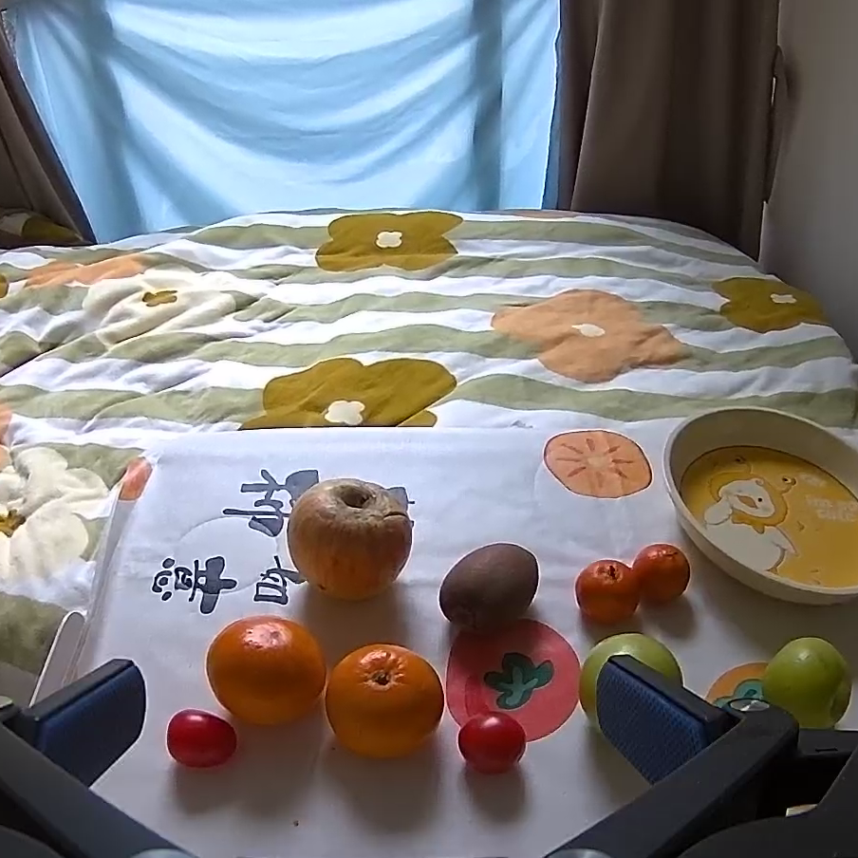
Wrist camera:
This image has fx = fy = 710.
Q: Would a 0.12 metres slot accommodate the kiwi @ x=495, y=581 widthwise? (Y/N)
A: Y
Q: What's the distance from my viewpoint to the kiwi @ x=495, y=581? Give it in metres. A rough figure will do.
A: 0.40 metres
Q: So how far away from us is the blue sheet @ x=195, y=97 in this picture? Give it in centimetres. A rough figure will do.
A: 148 centimetres
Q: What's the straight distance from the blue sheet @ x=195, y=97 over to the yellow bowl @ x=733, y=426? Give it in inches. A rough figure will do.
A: 60 inches
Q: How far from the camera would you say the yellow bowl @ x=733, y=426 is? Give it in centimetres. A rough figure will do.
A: 51 centimetres
